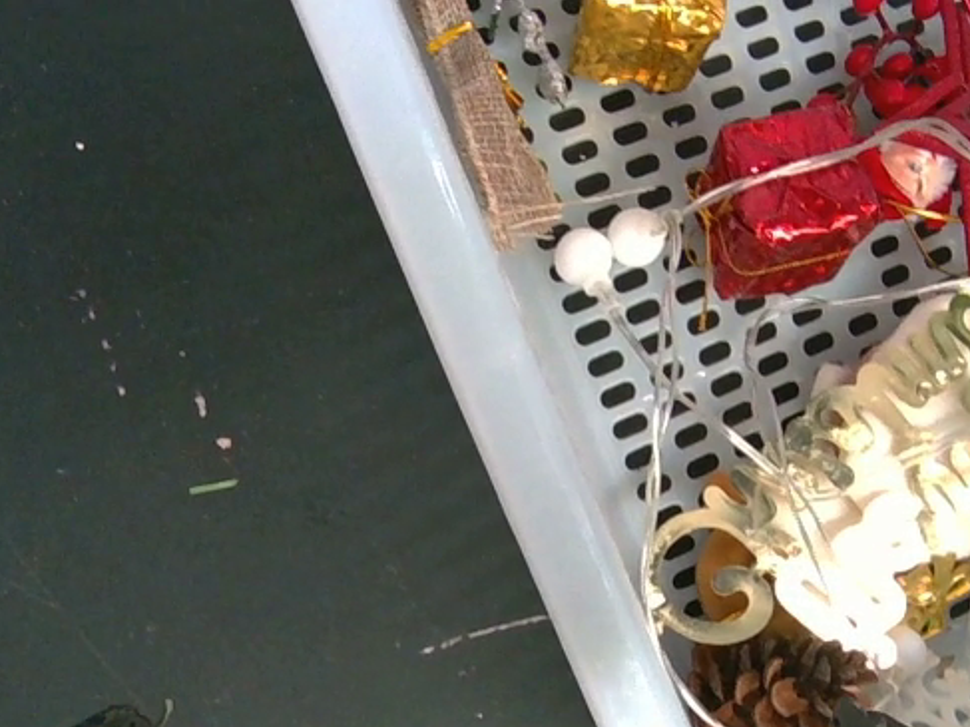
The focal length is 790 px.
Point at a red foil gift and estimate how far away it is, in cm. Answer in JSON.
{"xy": [783, 236], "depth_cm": 18.6}
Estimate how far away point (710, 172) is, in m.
0.197
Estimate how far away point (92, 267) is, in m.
0.203
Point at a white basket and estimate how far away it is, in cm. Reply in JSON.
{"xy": [544, 433], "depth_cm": 11.8}
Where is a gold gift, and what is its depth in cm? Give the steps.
Pixel: (646, 40)
Edges: (576, 43), (710, 43)
Size in the image = 710 − 576 = 134 px
Real size ≈ 3.3 cm
Depth = focal length × real size / size in the image = 790 × 3.3 / 134 = 19.5 cm
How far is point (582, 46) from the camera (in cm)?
19.9
